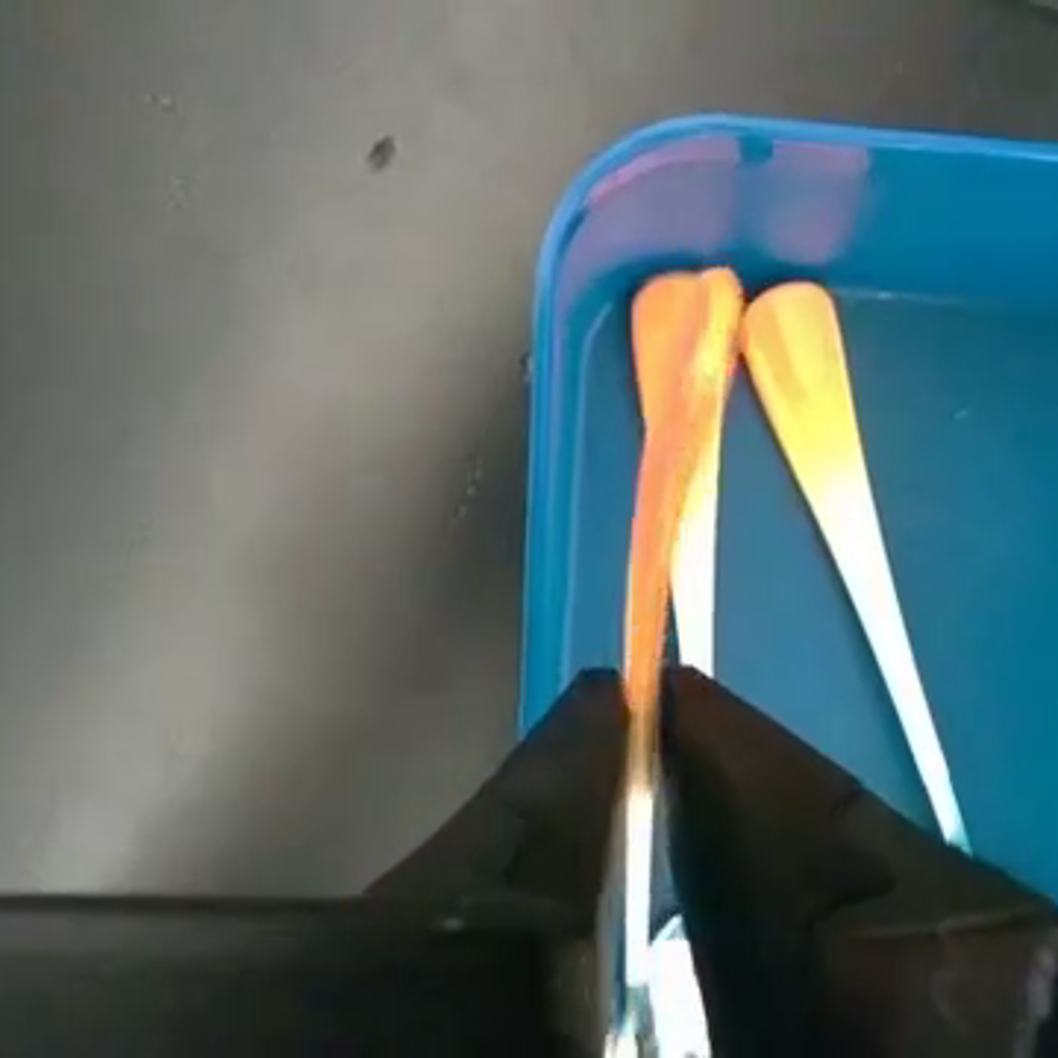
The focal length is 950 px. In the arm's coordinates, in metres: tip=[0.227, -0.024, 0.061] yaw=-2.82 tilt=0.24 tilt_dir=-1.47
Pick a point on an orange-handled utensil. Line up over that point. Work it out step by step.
Orange-handled utensil: at (671, 383)
Spot straight below the gripper: (579, 591)
Error right in the image ~ 0.015 m
Error up in the image ~ 0.038 m
Image right, in the arm's axes = (cos(yaw), sin(yaw)) = (cos(-2.82), sin(-2.82)) = (-0.949, -0.316)
Image up, in the arm's axes = (-sin(yaw), cos(yaw)) = (0.316, -0.949)
Move = error right * image right + error up * image up = 0.015 * (-0.949, -0.316) + 0.038 * (0.316, -0.949) = (-0.002, -0.041) m
Goal = tip + move = (0.227, -0.024) + (-0.002, -0.041) = (0.225, -0.065) m
Length of the move = sqrt((-0.002)**2 + (-0.041)**2) = 0.041 m
Already lined up (within 0.02 m)? 0.041 >= 0.02, so no
